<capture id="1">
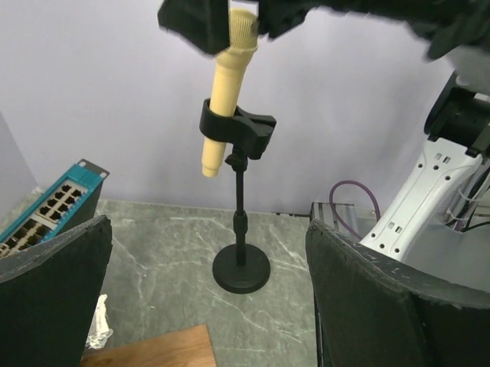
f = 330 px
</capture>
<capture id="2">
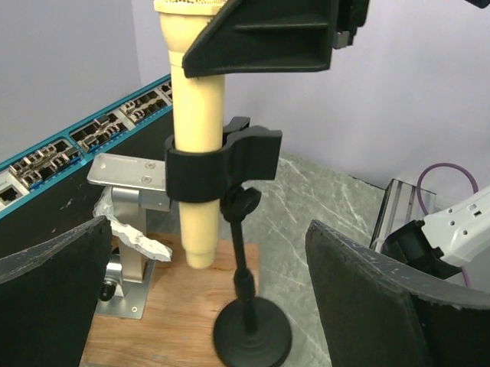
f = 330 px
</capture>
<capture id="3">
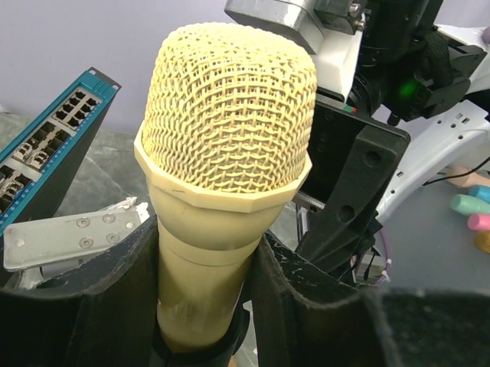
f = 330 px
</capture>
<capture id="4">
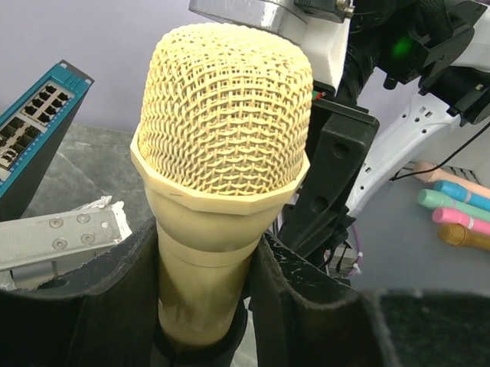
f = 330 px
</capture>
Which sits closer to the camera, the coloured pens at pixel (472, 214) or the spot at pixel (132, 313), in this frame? spot at pixel (132, 313)
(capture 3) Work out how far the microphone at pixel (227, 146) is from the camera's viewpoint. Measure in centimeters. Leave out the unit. 7.4
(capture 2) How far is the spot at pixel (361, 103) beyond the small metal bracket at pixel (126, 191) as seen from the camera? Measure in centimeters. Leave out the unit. 37.6
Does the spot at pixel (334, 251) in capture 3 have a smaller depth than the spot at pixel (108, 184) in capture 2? Yes
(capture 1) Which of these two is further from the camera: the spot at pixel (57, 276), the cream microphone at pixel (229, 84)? cream microphone at pixel (229, 84)
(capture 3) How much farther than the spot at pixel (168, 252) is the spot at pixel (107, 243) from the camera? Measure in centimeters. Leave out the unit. 15.0
